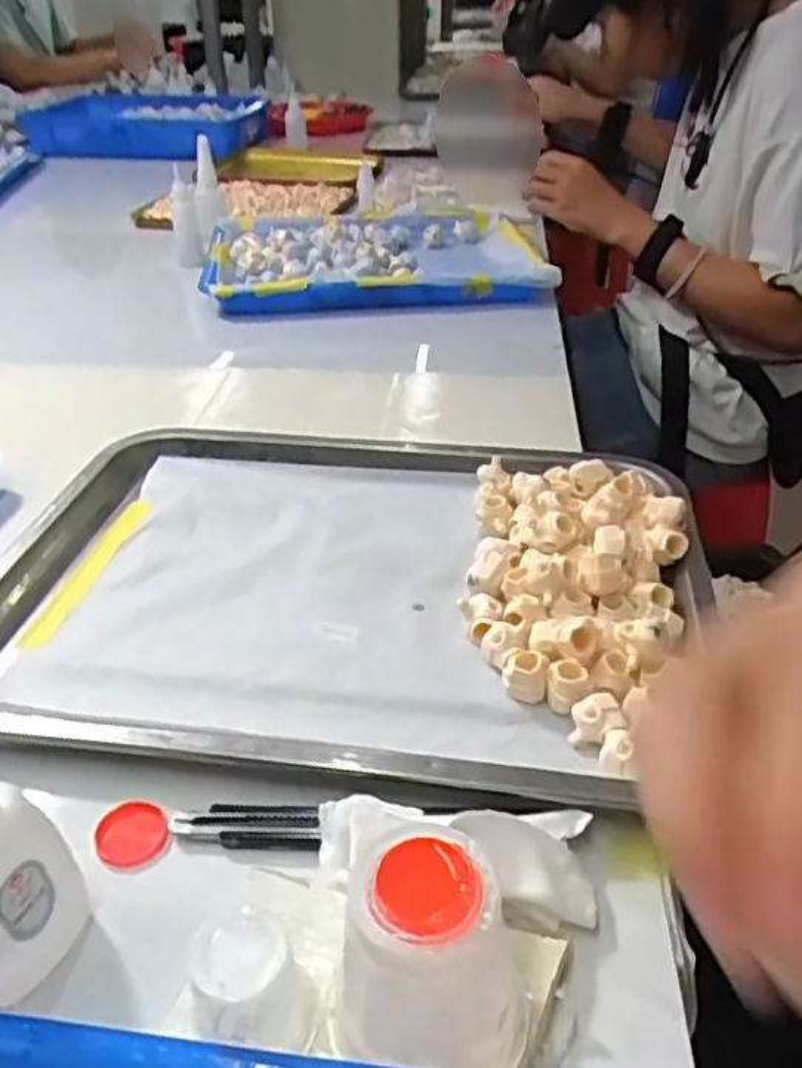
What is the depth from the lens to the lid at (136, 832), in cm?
31.2
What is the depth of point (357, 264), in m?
0.85
